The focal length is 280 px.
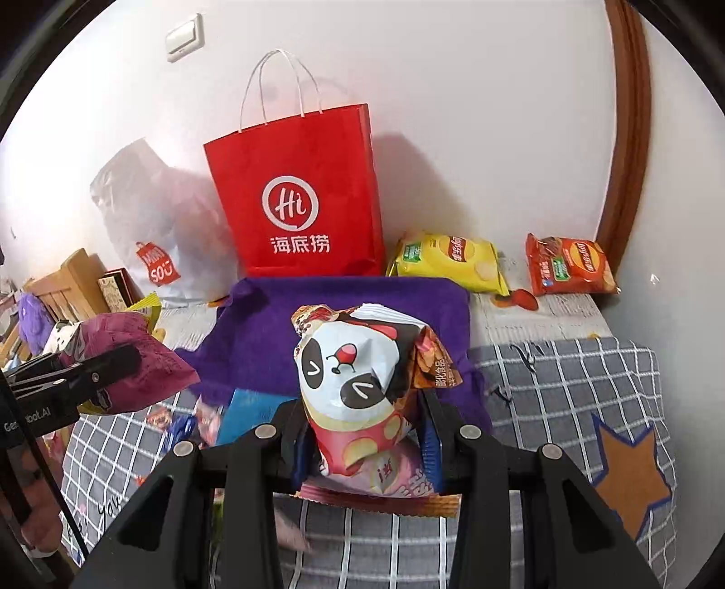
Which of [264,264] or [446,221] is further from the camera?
[446,221]

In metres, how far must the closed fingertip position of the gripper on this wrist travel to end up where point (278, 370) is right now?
0.24

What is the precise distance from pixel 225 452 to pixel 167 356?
0.13 metres

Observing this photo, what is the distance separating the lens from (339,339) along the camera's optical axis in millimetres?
82

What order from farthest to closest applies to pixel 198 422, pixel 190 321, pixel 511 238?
pixel 511 238 > pixel 190 321 > pixel 198 422

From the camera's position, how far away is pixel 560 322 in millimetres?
350

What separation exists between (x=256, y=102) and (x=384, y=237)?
34.0 cm

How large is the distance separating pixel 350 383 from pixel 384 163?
0.43 m

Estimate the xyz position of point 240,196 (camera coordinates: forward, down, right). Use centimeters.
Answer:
(35.0, -16.0, -18.3)

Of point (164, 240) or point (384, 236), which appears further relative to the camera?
point (384, 236)

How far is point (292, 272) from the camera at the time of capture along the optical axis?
0.43m

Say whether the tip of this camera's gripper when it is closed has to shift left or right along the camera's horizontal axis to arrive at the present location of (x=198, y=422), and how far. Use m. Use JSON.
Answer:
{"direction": "left", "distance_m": 0.186}

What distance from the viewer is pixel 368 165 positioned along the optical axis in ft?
1.02

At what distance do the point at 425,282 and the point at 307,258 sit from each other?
7.02 inches

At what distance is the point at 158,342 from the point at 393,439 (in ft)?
0.58

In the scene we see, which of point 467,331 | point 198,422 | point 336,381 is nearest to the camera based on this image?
point 336,381

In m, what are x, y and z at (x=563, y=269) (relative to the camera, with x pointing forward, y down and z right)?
(0.381, -0.065, 0.324)

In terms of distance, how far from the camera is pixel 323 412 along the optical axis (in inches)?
2.95

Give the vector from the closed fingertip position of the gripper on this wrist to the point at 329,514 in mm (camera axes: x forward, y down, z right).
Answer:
(77, 155, -37)

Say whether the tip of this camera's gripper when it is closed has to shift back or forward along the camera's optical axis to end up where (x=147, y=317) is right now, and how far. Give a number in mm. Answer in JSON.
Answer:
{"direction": "forward", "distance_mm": 34}

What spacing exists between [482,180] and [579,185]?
20.6 centimetres

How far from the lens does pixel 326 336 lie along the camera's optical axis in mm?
83

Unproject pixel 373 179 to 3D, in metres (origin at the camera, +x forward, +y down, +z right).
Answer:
(0.348, -0.173, 0.007)

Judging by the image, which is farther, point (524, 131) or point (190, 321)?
point (190, 321)

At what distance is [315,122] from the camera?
0.27m

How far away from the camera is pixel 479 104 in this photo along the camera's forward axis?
32.6cm

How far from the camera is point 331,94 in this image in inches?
13.40
